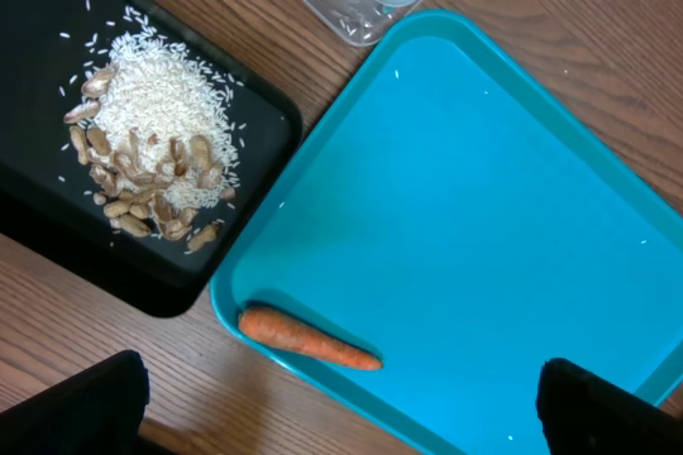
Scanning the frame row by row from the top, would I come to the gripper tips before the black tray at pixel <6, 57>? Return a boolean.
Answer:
False.
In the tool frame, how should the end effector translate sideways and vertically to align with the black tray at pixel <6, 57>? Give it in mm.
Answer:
Shift 234mm to the left and 55mm up.
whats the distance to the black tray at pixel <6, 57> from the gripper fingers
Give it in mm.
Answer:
The gap is 336mm.
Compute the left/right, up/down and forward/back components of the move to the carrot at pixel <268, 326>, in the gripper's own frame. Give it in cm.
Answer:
It's 6cm to the left, 14cm down and 18cm forward in the gripper's frame.
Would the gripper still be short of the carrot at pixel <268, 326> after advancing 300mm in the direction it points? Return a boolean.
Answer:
false
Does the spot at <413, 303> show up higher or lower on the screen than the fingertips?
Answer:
In the photo, the spot at <413, 303> appears higher than the fingertips.
